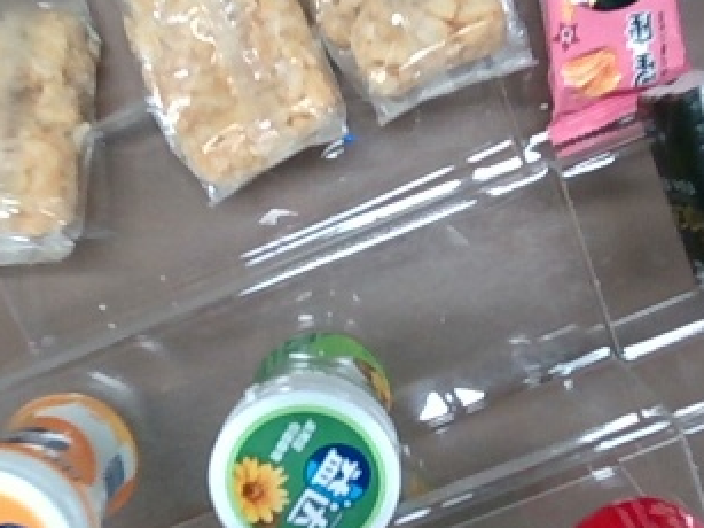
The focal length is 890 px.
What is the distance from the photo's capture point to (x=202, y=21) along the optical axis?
367 mm

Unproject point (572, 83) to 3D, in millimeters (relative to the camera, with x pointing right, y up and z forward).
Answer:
(83, 67, 337)

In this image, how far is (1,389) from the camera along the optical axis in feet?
1.375

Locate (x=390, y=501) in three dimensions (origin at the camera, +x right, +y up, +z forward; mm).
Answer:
(11, -68, 248)

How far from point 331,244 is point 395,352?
5.8 cm

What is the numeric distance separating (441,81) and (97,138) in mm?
156

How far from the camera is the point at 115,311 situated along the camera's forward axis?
412mm

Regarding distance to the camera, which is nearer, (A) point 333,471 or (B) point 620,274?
(A) point 333,471

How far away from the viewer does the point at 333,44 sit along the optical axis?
36.9cm

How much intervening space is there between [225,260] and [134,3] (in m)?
0.115

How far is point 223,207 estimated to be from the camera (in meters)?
0.407

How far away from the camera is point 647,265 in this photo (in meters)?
0.399

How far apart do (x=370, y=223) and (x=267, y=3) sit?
104mm

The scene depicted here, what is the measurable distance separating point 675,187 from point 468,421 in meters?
0.163

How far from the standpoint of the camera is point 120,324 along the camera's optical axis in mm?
408

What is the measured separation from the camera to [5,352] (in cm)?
42.0

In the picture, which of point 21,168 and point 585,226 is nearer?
point 21,168

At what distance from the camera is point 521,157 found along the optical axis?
398 mm

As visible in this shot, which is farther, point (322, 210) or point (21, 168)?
point (322, 210)

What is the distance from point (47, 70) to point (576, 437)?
0.925ft

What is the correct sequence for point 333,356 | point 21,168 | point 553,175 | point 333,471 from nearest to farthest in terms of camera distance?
point 333,471, point 333,356, point 21,168, point 553,175

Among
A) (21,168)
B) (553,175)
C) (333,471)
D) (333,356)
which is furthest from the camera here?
(553,175)

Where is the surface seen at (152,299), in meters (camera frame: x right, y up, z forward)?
(-0.092, -0.017, 0.411)
